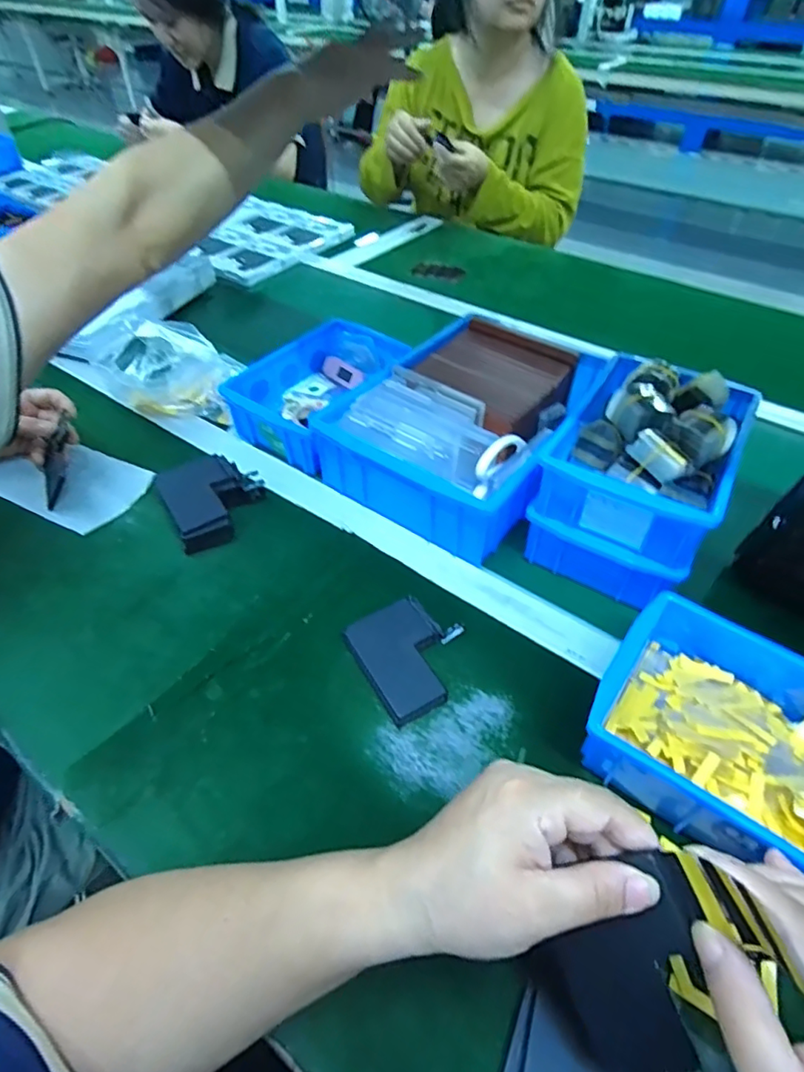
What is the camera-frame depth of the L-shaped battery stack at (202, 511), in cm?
52.8
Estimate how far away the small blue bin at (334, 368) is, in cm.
63.0
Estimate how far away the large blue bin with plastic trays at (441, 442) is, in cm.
58.9
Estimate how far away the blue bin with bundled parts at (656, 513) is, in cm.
46.9
